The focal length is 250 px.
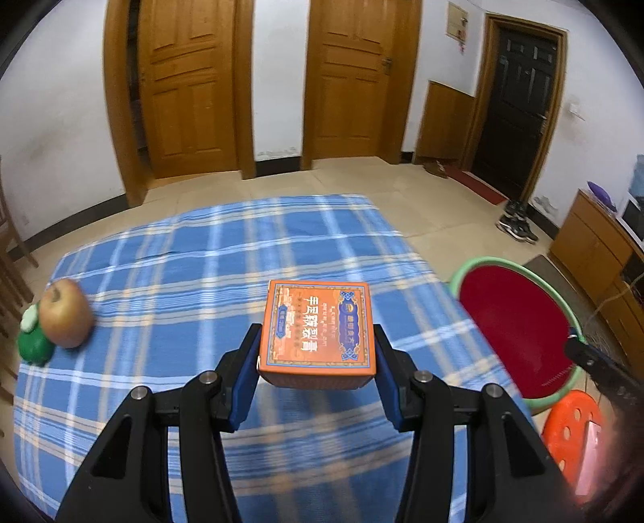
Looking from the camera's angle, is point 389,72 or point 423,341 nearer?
point 423,341

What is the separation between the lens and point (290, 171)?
70.83 inches

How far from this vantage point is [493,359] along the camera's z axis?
0.602 feet

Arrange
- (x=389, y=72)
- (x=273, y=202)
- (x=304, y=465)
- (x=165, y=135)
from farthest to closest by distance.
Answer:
(x=389, y=72)
(x=165, y=135)
(x=273, y=202)
(x=304, y=465)

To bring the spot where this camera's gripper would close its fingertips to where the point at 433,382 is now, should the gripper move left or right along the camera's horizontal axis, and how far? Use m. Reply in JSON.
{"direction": "right", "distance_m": 0.040}

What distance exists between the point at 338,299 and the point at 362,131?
2287 millimetres

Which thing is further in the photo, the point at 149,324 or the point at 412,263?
the point at 412,263

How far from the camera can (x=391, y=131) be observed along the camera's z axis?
6.471 feet

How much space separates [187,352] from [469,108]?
295.3cm

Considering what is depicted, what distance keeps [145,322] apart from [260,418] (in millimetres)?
145

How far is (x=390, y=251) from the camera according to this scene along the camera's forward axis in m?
0.287

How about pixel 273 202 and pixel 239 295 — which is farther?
pixel 273 202

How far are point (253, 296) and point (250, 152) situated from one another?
1626 mm

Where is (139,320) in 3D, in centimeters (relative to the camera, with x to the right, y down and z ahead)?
(-17.7, 5.3, 19.3)

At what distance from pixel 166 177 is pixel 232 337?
2.101 metres

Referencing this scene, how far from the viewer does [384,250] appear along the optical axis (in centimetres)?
28.7

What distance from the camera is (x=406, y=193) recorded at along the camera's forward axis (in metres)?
1.669

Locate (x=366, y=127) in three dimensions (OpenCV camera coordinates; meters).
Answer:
(0.427, -1.263, 1.974)

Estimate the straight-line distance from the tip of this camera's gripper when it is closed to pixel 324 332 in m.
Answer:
0.033

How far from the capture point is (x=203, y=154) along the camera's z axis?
64.84 inches

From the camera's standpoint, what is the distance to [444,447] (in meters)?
0.044

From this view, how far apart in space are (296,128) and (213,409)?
1.830m

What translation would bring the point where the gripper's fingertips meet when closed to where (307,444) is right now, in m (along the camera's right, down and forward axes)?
(-0.007, 0.087, 0.006)

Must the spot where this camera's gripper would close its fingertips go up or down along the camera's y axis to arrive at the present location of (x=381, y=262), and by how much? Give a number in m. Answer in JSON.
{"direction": "up", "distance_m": 0.039}

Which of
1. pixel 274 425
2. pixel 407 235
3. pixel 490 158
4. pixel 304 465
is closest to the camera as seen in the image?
pixel 304 465

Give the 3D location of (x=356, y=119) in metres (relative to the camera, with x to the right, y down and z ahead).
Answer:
(0.324, -1.290, 1.886)

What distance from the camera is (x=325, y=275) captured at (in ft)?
0.836
